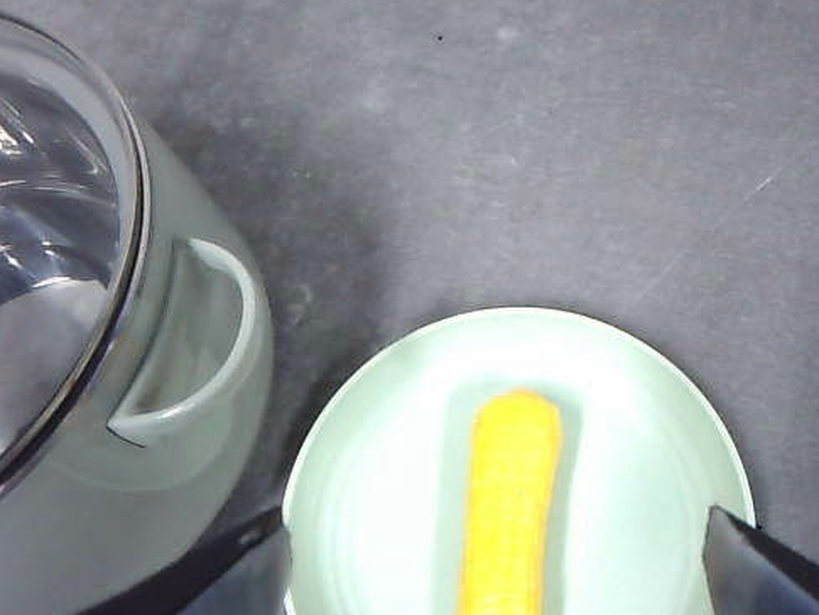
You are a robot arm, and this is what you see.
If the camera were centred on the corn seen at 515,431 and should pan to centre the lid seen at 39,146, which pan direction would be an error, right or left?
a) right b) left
a) right
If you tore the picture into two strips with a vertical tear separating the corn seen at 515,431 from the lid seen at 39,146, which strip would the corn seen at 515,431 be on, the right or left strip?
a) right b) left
a) right
